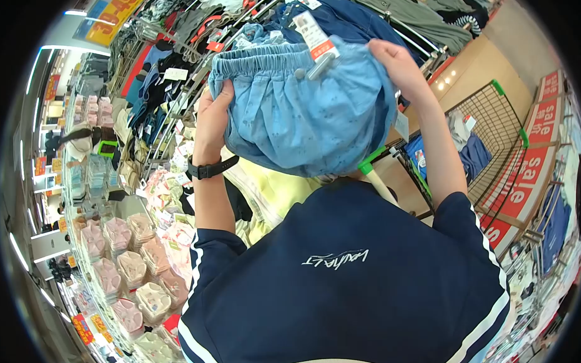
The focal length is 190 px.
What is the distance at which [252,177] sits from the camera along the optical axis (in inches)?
27.14

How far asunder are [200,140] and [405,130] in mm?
413

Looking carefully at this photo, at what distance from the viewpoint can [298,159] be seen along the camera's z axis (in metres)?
0.361

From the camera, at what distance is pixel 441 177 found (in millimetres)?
278

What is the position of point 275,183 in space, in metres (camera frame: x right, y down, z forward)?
(-0.049, 0.007, 0.621)

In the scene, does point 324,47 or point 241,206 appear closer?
point 324,47

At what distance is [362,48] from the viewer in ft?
0.787

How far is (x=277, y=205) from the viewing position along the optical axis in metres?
0.597

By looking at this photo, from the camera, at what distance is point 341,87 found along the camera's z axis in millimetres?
268

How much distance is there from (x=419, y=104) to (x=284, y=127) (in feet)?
0.744

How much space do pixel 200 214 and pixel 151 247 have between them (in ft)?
6.580

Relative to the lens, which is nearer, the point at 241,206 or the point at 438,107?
the point at 438,107

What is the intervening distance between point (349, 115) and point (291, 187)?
31.6 cm

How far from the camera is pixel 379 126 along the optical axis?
454 mm

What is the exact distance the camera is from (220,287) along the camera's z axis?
21.9 cm

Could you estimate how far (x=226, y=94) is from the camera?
24.3cm

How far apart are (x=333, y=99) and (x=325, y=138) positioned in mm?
87

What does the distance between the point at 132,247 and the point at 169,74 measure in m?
2.209

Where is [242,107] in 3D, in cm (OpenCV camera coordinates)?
(-6.9, -10.6, 25.5)

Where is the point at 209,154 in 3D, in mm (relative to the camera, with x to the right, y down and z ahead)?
(-127, -44, 285)
